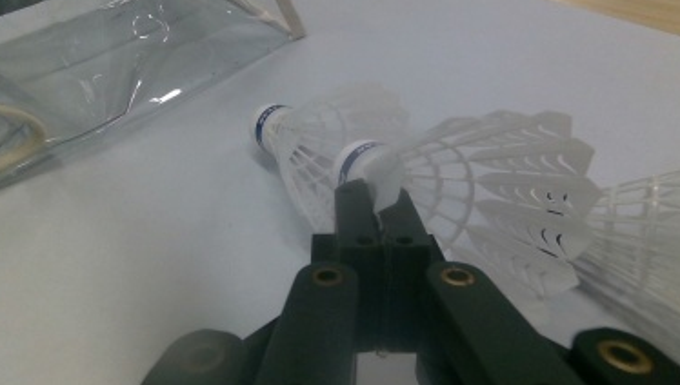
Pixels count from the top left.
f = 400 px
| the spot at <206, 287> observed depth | 0.16 m |
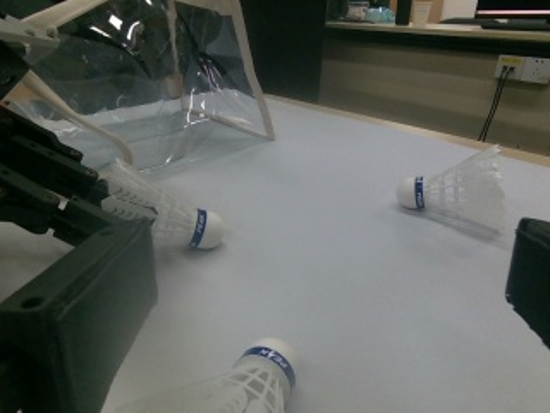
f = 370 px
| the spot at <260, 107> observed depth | 0.43 m |
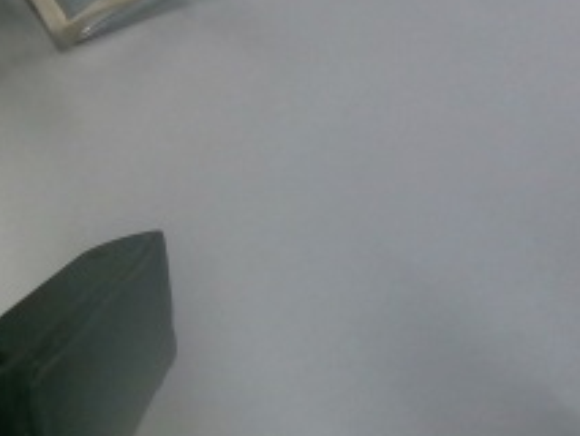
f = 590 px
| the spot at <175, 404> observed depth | 0.17 m |
